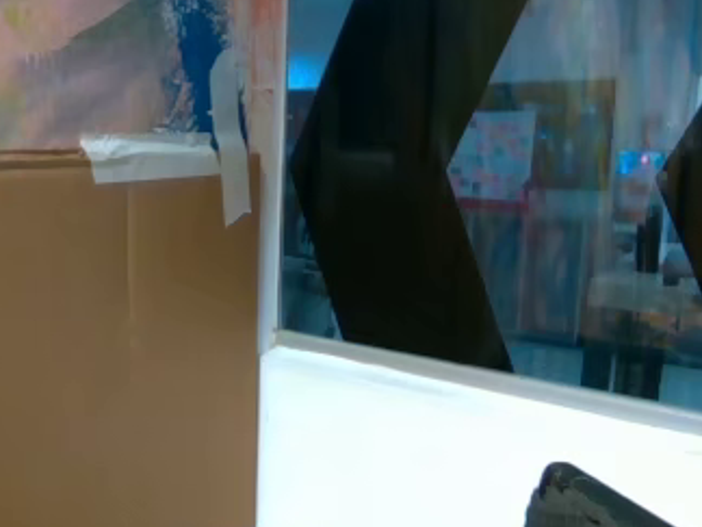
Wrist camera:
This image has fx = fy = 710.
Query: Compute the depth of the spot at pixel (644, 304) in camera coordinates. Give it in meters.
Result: Around 0.724 m
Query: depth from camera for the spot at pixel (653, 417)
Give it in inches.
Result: Around 28.5 in
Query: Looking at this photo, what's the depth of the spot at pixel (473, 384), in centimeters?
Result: Around 80.1 cm
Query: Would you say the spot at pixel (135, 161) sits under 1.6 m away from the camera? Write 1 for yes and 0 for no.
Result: 1
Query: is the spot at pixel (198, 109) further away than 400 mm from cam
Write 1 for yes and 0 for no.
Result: 1
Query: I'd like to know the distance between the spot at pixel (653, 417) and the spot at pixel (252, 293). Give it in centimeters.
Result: Around 44.3 cm
